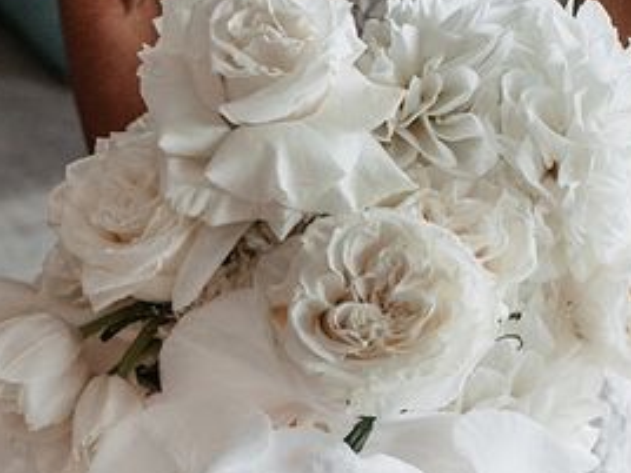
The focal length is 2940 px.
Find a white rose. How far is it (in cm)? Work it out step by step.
Position in the image: (380, 309)
Edge pixels: (260, 278), (493, 340)
Apparent size = √((493 − 260)² + (340 − 278)²) = 241 px
Physical size ≈ 7.4 cm
Distance = focal length × physical size / apparent size = 2940 × 7.4 / 241 = 90.3 cm
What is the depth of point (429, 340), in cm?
90.2
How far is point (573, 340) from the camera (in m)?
0.98
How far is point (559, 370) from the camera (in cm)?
97.7
